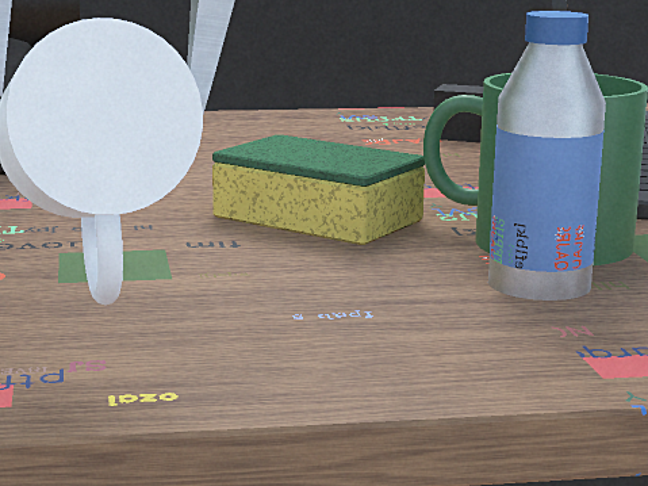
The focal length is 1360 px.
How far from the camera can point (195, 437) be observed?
1.709ft

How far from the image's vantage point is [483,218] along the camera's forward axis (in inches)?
30.28

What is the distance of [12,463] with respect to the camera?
0.511 meters

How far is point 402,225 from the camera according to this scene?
2.652 ft

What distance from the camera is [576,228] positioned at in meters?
0.680

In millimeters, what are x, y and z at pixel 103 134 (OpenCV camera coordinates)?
(-84, -41, 516)

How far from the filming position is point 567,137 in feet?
2.180

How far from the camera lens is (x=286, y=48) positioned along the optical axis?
1.335 m

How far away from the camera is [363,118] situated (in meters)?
1.152

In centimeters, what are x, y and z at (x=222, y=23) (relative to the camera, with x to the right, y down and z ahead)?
(-4.2, -9.1, 56.5)

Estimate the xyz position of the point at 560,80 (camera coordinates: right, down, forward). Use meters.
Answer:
(0.114, -0.078, 0.663)

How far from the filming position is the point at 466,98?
0.784m
